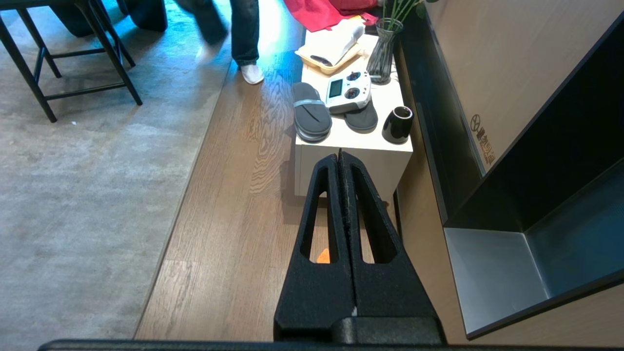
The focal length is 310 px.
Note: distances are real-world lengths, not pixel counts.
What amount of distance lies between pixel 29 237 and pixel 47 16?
69.65 inches

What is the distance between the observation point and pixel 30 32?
1.49 metres

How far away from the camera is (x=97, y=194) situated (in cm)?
130.6

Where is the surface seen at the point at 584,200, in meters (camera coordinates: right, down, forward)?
(0.691, 0.064, 0.772)

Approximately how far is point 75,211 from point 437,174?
1389 mm

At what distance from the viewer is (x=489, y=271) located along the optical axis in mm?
812

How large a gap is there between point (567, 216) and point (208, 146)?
1383 mm

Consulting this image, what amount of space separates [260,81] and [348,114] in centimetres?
92.9

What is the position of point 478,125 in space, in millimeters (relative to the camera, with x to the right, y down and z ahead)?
(414, -123, 764)

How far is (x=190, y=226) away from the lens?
1.25m

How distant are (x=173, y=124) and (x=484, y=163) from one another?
141.3 cm

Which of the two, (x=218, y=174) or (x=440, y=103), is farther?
(x=218, y=174)

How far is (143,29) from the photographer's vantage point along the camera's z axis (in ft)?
6.82

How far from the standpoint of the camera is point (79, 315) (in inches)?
40.35

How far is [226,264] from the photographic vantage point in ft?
3.81

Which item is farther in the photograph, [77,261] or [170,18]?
[170,18]

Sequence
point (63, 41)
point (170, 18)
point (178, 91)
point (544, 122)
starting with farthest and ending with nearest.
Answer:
point (170, 18) → point (63, 41) → point (178, 91) → point (544, 122)

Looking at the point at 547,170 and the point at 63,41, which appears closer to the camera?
the point at 547,170

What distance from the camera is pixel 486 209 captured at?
0.81m

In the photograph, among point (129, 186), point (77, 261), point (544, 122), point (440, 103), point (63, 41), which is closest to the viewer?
point (544, 122)

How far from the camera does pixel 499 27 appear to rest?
0.70m

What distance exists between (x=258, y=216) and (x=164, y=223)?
37.3cm

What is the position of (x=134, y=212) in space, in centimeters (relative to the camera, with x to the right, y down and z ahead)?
(-72.3, 15.2, 126.6)
